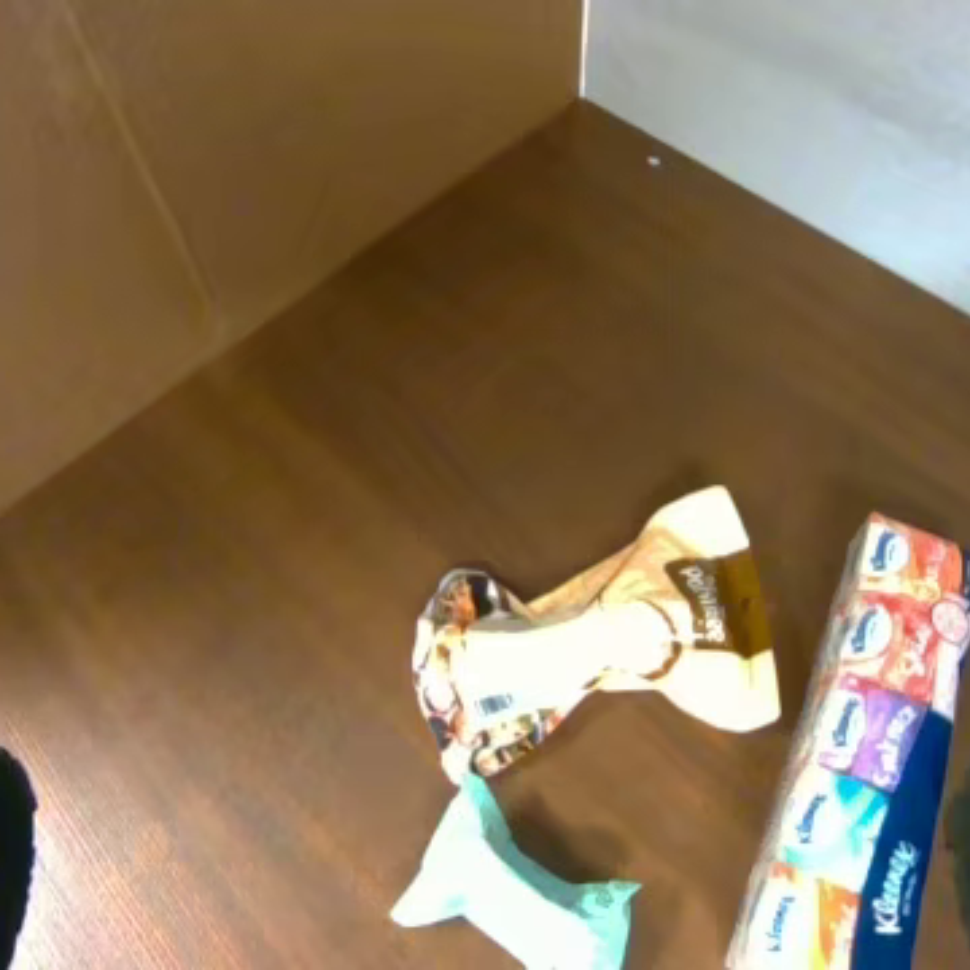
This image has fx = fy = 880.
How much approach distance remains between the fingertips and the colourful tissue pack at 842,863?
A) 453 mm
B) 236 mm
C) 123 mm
B)
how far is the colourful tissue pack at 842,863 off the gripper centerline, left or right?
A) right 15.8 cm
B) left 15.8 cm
A)
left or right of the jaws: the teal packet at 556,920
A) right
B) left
A)
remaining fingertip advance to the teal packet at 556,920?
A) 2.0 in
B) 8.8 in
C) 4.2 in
B)
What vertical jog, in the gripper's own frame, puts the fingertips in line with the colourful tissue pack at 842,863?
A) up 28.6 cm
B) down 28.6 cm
B)
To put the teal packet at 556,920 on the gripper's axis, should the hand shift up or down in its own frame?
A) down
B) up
A)
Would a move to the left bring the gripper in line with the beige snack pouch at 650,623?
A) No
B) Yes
A)
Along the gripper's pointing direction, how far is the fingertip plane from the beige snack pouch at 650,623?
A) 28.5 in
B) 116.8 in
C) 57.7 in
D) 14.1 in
D)
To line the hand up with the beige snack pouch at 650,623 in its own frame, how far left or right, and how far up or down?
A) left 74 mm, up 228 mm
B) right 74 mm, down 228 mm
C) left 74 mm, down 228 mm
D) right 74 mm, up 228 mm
B)
